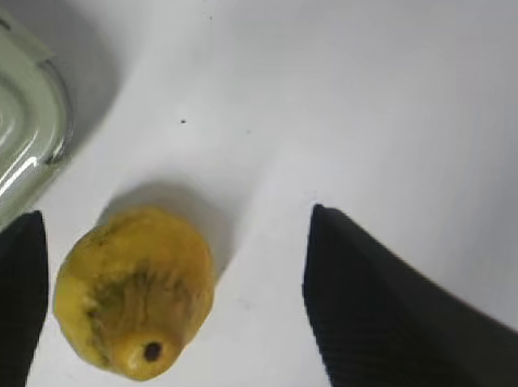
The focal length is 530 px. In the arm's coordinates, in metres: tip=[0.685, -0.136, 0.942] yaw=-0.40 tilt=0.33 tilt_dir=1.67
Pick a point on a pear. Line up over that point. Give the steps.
Pear: at (137, 292)
Going straight down, the gripper lands at: (217, 148)
Error right in the picture ≈ -0.026 m
Error up in the picture ≈ -0.045 m
Picture right, in the arm's axes = (cos(yaw), sin(yaw)) = (cos(-0.40), sin(-0.40)) = (0.921, -0.389)
Picture up, in the arm's axes = (-sin(yaw), cos(yaw)) = (0.389, 0.921)
Move = error right · picture right + error up · picture up = -0.026 · (0.921, -0.389) + (-0.045) · (0.389, 0.921) = (-0.041, -0.031) m
New position = tip + move = (0.685, -0.136) + (-0.041, -0.031) = (0.644, -0.167) m
Distance to move = √((-0.041)² + (-0.031)²) = 0.051 m
Lined up already (within 0.02 m)? 0.051 ≥ 0.02, so no
